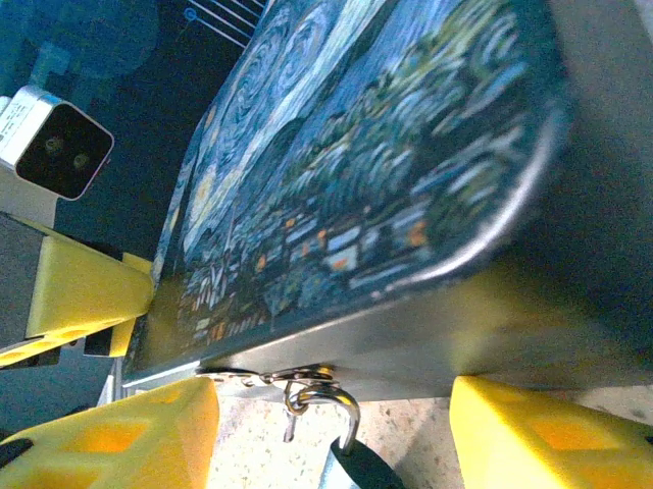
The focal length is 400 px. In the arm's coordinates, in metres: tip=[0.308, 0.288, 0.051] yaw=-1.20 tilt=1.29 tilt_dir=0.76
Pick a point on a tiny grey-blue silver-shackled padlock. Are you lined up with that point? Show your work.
Tiny grey-blue silver-shackled padlock: at (352, 468)
Spot straight below the gripper: (333, 396)
Error right in the image ≈ -0.021 m (as if seen from straight overhead; perspective puts the point's pixel right of the landing spot)
Error up in the image ≈ -0.010 m
Image right, in the arm's axes = (cos(yaw), sin(yaw)) = (cos(-1.20), sin(-1.20)) = (0.362, -0.932)
Image up, in the arm's axes = (-sin(yaw), cos(yaw)) = (0.932, 0.362)
Move = error right × image right + error up × image up = -0.021 × (0.362, -0.932) + (-0.010) × (0.932, 0.362) = (-0.017, 0.016) m
New position = tip + move = (0.308, 0.288) + (-0.017, 0.016) = (0.291, 0.304) m
Distance to move = √((-0.017)² + 0.016²) = 0.023 m
Lined up (within 0.02 m)? 0.023 ≥ 0.02, so no
